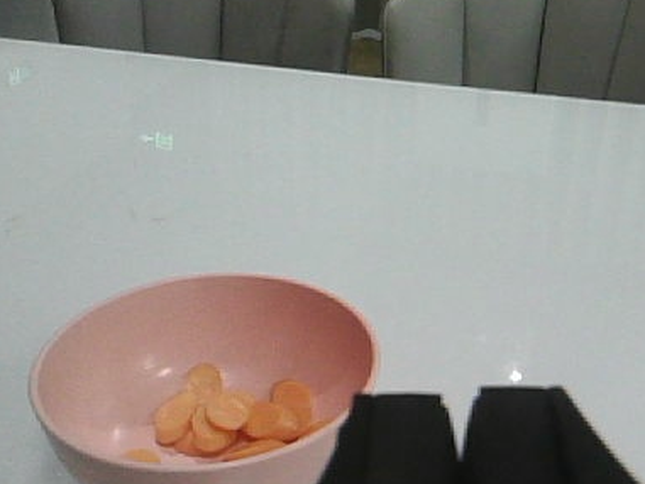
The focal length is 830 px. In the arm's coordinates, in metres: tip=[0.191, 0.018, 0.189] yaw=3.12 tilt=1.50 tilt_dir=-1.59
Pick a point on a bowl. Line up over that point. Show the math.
Bowl: at (119, 359)
Spot straight below the gripper: (462, 454)
Error right in the image ≈ -0.142 m
Error up in the image ≈ 0.214 m
Image right, in the arm's axes = (cos(yaw), sin(yaw)) = (cos(3.12), sin(3.12)) = (-1.000, 0.022)
Image up, in the arm's axes = (-sin(yaw), cos(yaw)) = (-0.022, -1.000)
Move = error right * image right + error up * image up = -0.142 * (-1.000, 0.022) + 0.214 * (-0.022, -1.000) = (0.137, -0.217) m
Target = tip + move = (0.191, 0.018) + (0.137, -0.217) = (0.328, -0.199) m
Distance to move = sqrt(0.137^2 + (-0.217)^2) = 0.257 m
Already lined up (within 0.02 m)? 0.257 >= 0.02, so no
